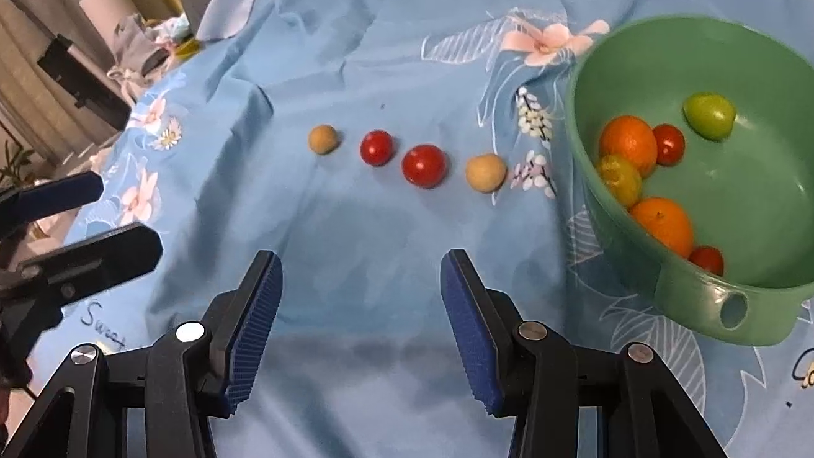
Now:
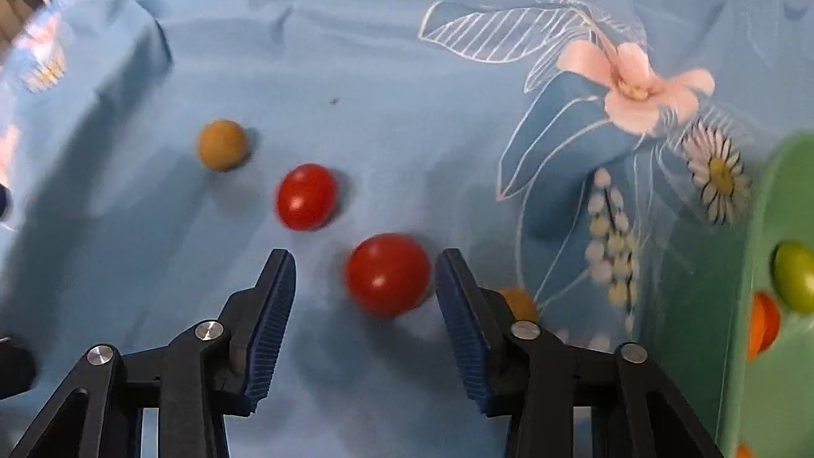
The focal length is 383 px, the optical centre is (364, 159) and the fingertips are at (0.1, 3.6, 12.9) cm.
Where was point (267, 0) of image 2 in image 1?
[329, 60]
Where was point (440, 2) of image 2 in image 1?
[430, 36]
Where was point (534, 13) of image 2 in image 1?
[483, 26]
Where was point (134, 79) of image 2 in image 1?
[251, 122]
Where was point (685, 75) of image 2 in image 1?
[588, 27]
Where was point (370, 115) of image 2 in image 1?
[404, 108]
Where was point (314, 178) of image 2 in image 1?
[379, 136]
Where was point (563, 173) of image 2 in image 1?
[506, 98]
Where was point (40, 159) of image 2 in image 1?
[185, 186]
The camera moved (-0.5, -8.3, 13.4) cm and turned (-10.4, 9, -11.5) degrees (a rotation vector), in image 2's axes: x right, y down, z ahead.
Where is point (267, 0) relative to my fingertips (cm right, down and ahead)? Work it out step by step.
In image 1: (329, 60)
Lens distortion: too large to triangulate
Depth by eye ~ 22.8 cm
Right of the camera ~ -6.3 cm
Down from the camera ~ -10.3 cm
Offset = (right, down, depth) - fingertips = (-6.3, -10.3, 22.8) - (0.1, 3.6, 12.9) = (-6.4, -13.9, 9.9) cm
Between the fingers? no
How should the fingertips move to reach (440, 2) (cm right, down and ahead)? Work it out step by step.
In image 1: (430, 36)
Lens distortion: small
Corrected for the turn = (430, 36) rotated by (10.4, -9, 11.5) degrees = (404, -32)
Parallax in x = 404 - 440 = -36 px
Pixels from centre = 404 - 364 = 40 px
Depth = (focal length * move right - pixels from centre * move ahead) / parallax = (383 * (-0.5) - 40 * 13.4) / (-36) = (-191.5 - 536) / (-36) = -727.5 / (-36) = 20.2 cm
Right of the camera ~ 4.3 cm
Down from the camera ~ -8.9 cm
Offset = (right, down, depth) - fingertips = (4.3, -8.9, 20.2) - (0.1, 3.6, 12.9) = (4.2, -12.5, 7.3) cm
Between the fingers? no
